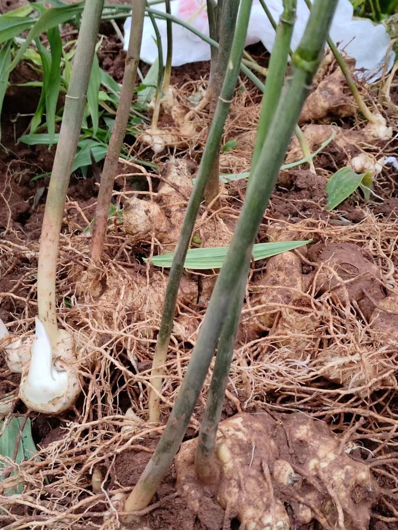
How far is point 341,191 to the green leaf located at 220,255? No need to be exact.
16 cm.
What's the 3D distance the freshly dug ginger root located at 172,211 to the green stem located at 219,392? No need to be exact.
25 cm.
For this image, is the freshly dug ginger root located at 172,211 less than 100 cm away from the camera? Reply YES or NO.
YES.
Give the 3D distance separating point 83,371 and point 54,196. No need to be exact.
14 cm.
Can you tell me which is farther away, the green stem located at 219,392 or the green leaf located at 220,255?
The green leaf.
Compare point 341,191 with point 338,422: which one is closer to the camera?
Point 338,422.
